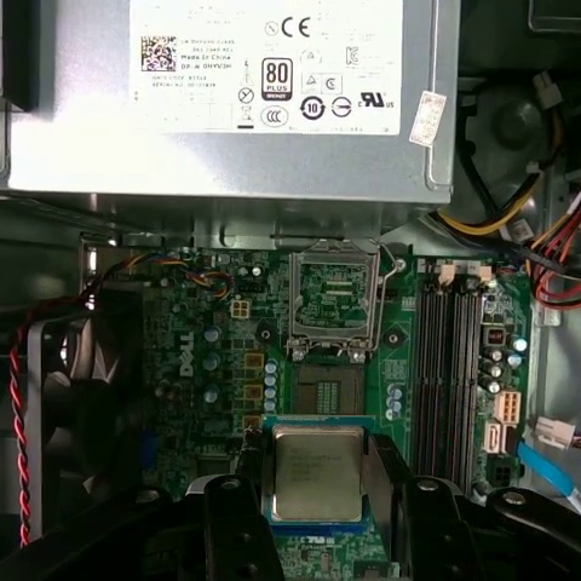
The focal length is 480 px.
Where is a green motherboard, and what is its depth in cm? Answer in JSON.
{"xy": [223, 374], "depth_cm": 28.4}
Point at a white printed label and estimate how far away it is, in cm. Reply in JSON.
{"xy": [218, 65], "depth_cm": 13.6}
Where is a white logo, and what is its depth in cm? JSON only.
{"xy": [188, 339], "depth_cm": 28.3}
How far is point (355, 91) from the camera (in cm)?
13.7
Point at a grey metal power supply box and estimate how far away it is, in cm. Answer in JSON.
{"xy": [231, 102], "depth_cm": 13.7}
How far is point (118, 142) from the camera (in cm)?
13.8
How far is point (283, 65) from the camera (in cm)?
13.6
